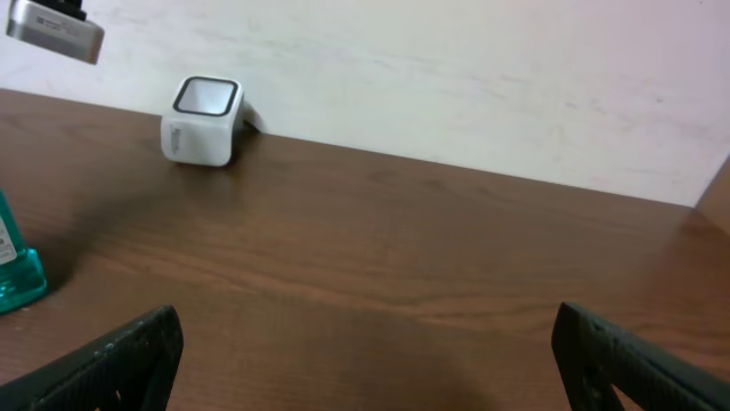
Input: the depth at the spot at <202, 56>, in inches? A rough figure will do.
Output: 22 in.
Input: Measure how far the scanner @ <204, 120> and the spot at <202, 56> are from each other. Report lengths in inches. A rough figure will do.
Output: 6 in.
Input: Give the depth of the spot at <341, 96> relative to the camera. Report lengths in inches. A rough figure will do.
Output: 23 in.
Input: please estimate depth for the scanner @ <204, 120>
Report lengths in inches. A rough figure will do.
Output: 18 in.
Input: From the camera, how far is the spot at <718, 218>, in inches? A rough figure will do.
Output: 23 in.
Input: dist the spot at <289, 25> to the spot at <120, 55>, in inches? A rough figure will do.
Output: 11 in.
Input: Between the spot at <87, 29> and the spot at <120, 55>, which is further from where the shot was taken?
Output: The spot at <120, 55>.
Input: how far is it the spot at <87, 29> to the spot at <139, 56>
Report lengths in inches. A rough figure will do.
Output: 16 in.
